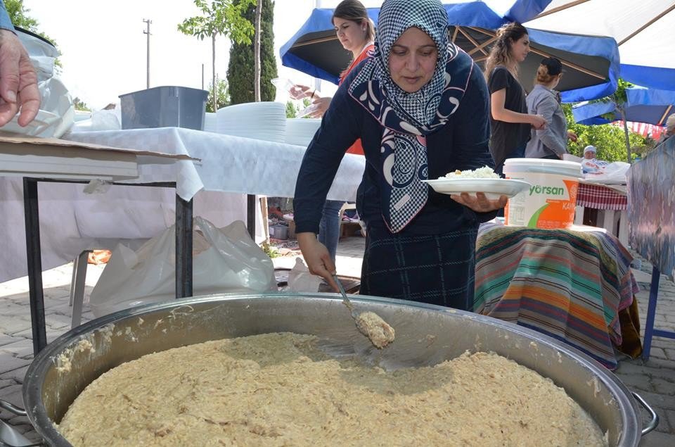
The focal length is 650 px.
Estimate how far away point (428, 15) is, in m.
1.876
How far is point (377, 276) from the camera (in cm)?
217.1
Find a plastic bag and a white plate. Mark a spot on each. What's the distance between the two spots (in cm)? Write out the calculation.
Plastic bag: pixel (158, 268), depth ≈ 219.2 cm
White plate: pixel (479, 186), depth ≈ 171.6 cm
Difference across the image ≈ 101.3 cm
Depth difference = 219.2 − 171.6 = 47.6 cm
Total distance = √(difference across the image² + depth difference²) = √(101.3² + 47.6²) = 111.9 cm
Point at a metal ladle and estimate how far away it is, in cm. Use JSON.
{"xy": [368, 322], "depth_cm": 160.0}
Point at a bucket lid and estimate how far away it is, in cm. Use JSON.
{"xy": [543, 166], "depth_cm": 247.3}
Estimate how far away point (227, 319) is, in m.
1.666
